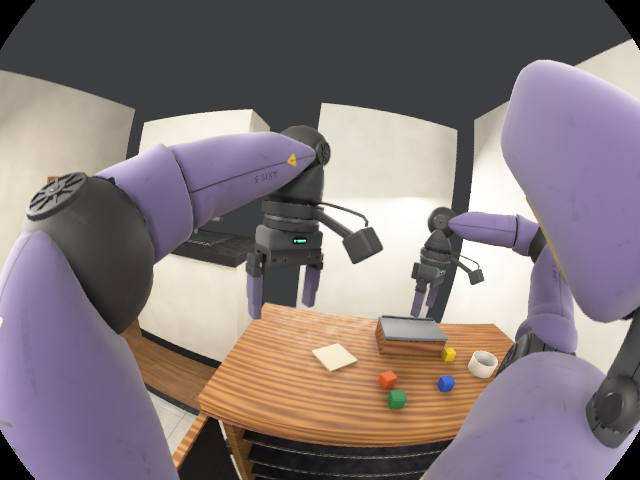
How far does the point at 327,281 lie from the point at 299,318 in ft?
4.77

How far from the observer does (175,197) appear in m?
0.10

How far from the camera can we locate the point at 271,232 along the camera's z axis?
0.22 metres

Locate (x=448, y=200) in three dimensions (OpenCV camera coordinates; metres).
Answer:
(1.307, -0.402, 2.002)

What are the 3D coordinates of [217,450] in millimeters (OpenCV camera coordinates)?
(-282, 578, 374)

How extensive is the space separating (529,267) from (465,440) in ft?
4.54

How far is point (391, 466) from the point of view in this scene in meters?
0.50

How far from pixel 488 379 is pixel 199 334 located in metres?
2.01

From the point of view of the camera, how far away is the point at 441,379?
0.46 metres

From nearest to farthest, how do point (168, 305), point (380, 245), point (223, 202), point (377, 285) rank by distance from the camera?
point (223, 202) → point (380, 245) → point (168, 305) → point (377, 285)

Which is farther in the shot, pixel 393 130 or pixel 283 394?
pixel 393 130

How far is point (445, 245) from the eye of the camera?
1.226 feet

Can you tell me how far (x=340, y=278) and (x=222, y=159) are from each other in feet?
7.09

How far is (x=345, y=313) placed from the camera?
2.29 m

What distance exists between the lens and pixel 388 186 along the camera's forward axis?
6.688 ft

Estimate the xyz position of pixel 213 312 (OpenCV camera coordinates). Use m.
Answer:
(-0.849, 0.578, 1.587)

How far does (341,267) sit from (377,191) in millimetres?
822

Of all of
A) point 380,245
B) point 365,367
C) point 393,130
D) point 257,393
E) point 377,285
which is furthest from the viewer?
point 377,285

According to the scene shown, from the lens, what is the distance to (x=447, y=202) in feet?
6.58

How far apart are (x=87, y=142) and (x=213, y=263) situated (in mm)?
2079

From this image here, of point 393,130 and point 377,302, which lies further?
point 377,302

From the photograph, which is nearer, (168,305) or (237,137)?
(237,137)

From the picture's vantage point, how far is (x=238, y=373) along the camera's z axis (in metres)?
0.47
